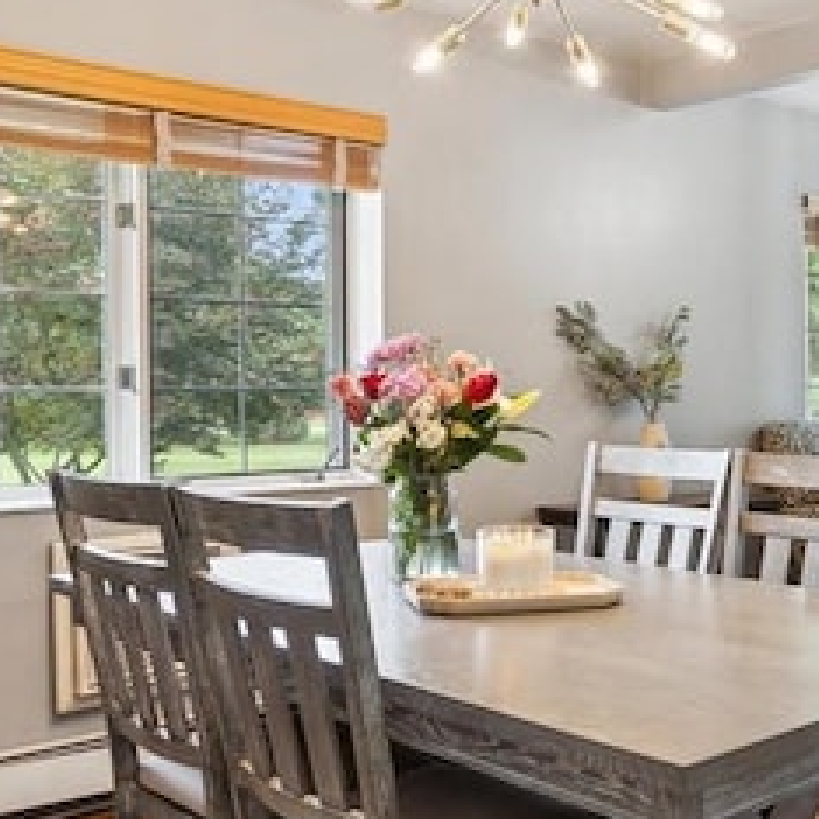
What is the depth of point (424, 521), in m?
2.344
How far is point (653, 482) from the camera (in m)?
4.574
